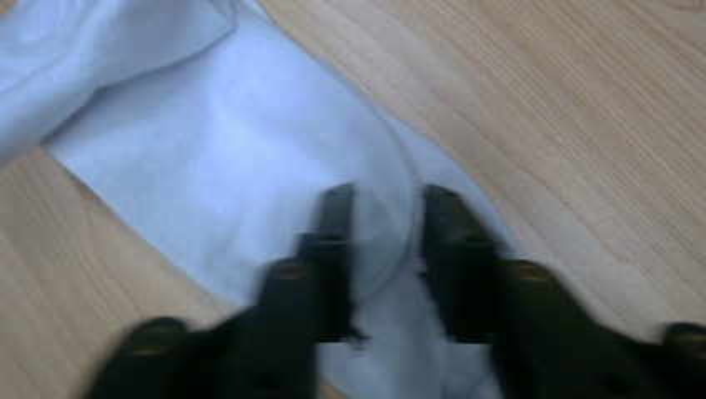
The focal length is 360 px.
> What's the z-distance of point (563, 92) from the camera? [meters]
0.137
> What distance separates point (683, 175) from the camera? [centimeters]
13.4
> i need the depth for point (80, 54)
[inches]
3.9
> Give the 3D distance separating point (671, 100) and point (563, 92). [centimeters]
4.2
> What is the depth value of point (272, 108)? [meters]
0.109
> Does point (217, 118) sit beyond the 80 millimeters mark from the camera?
yes
